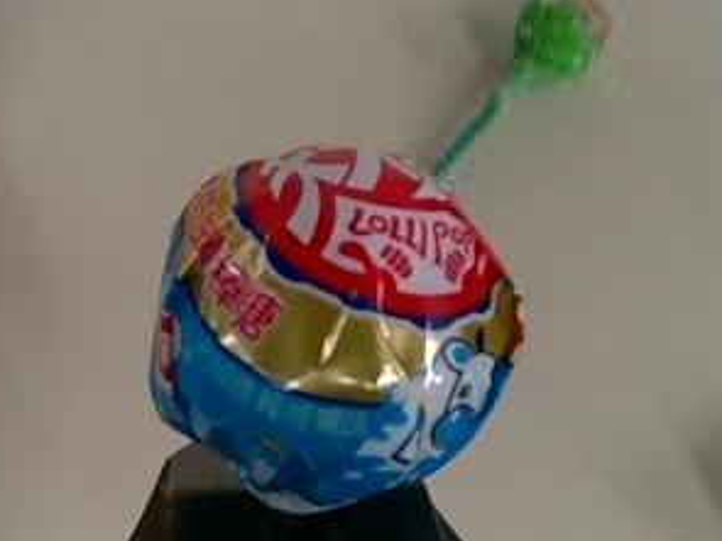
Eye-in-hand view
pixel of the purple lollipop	no purple lollipop in view
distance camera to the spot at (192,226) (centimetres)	7.7
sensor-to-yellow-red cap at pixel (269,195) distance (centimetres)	yellow-red cap not visible
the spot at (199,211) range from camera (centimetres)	7.7
